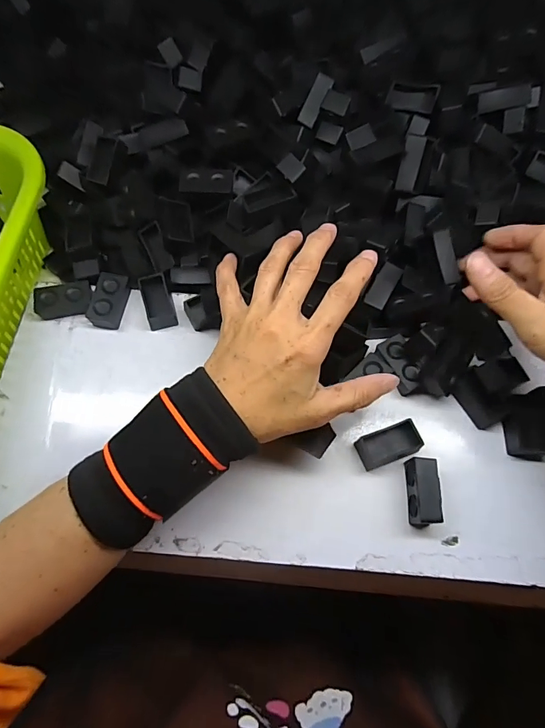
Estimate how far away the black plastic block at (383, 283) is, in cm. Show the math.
Opposite edges: (395, 265), (370, 307)
Real span ~ 3.7 cm
Span in the image = sqrt((395 - 370)**2 + (307 - 265)**2) = 49 px
Focal length ~ 410 px
Distance = focal length * real span / span in the image = 410 * 3.7 / 49 = 31.0 cm
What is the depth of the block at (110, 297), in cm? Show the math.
Opposite edges: (117, 274), (100, 328)
Real span ~ 4.6 cm
Span in the image = sqrt((117 - 100)**2 + (328 - 274)**2) = 57 px
Distance = focal length * real span / span in the image = 410 * 4.6 / 57 = 33.1 cm
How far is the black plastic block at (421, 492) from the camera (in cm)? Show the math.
Opposite edges: (420, 456), (426, 527)
Real span ~ 4.8 cm
Span in the image = sqrt((426 - 420)**2 + (527 - 456)**2) = 71 px
Distance = focal length * real span / span in the image = 410 * 4.8 / 71 = 27.7 cm
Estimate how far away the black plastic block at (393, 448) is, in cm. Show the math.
Opposite edges: (359, 456), (418, 432)
Real span ~ 4.7 cm
Span in the image = sqrt((418 - 359)**2 + (456 - 432)**2) = 64 px
Distance = focal length * real span / span in the image = 410 * 4.7 / 64 = 30.1 cm
